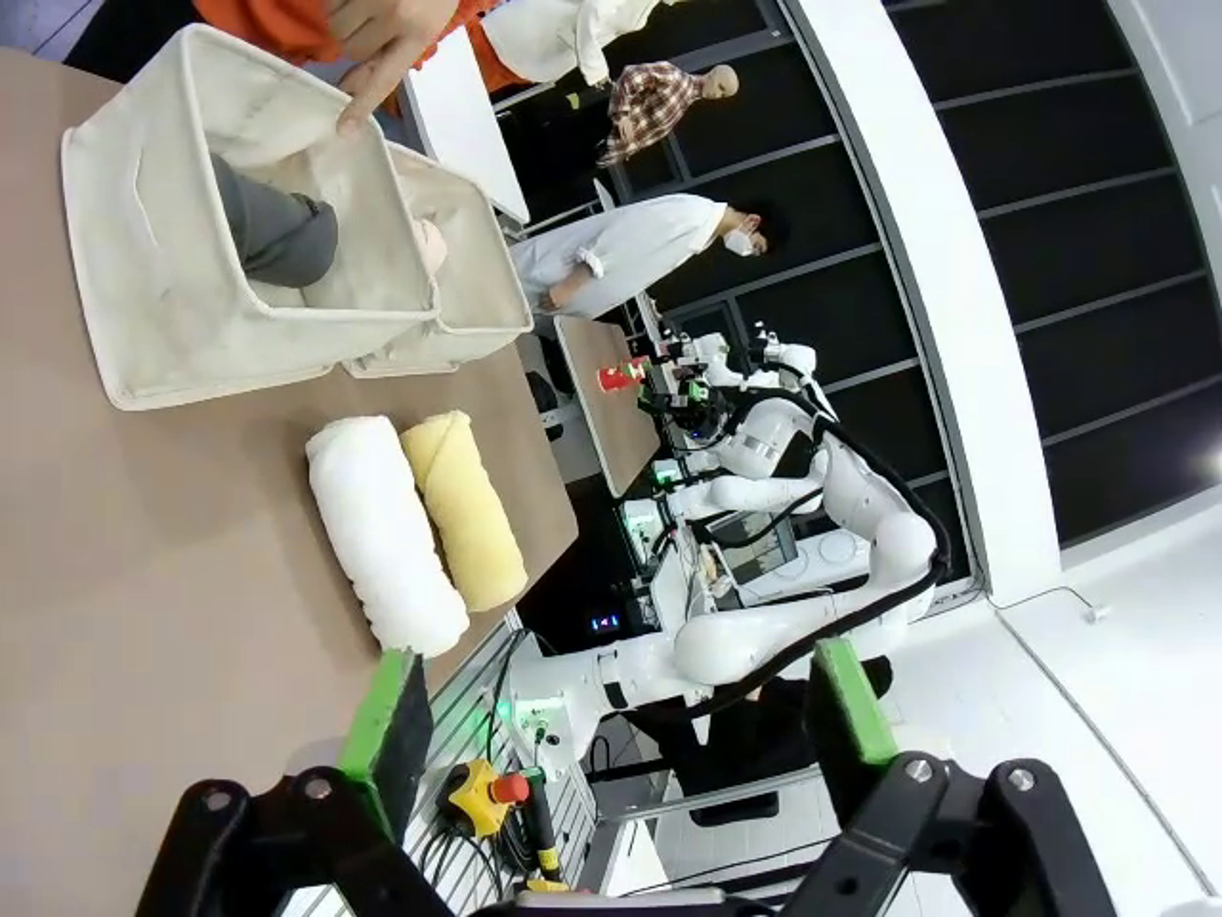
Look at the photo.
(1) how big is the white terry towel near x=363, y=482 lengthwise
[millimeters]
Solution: ~208 mm
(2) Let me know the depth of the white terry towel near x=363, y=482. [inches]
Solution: ~21.0 in
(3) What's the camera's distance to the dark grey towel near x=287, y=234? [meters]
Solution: ~0.492 m
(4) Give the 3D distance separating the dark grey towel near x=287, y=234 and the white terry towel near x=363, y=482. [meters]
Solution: ~0.212 m
